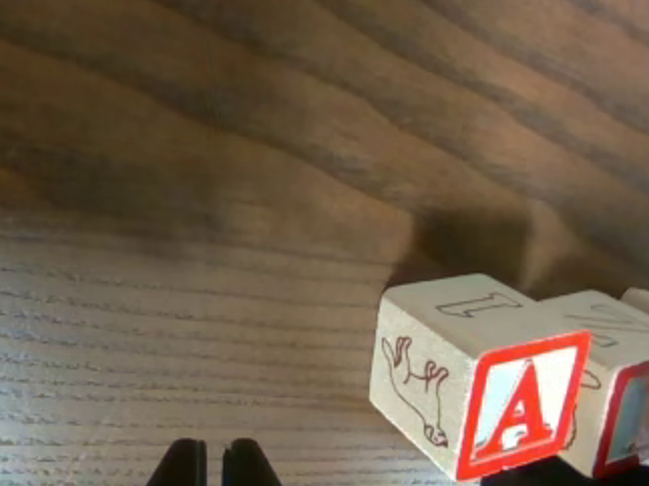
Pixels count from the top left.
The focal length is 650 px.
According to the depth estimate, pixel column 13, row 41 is 9.3 centimetres from the camera.
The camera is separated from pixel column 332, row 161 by 13.1 centimetres.
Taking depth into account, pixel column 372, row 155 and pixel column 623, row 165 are 7.6 centimetres apart.
